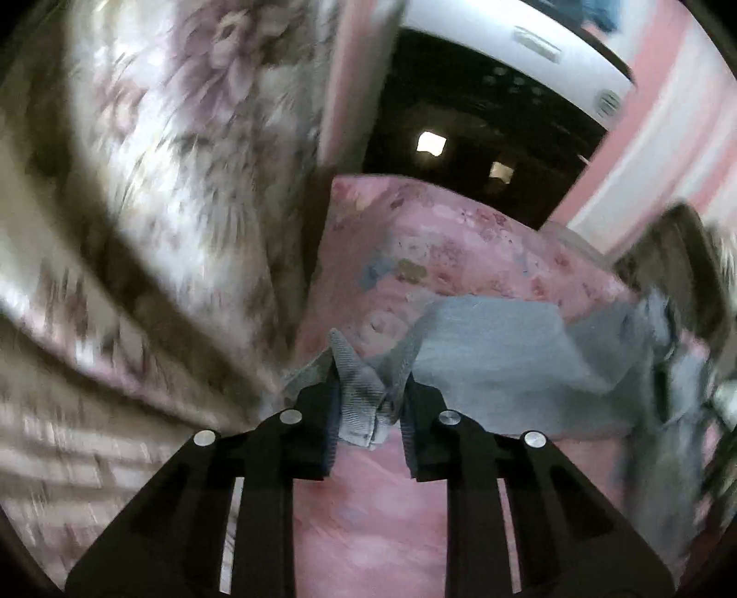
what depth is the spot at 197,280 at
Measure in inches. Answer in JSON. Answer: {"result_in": 9.4}
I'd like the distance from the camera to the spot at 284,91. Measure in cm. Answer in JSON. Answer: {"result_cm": 26.1}
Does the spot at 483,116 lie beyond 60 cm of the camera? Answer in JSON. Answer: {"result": false}
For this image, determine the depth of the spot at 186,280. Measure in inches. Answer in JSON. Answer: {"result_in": 9.1}
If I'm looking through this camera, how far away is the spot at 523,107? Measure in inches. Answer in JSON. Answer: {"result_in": 11.5}
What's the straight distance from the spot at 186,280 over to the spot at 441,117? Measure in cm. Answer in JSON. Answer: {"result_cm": 39.2}
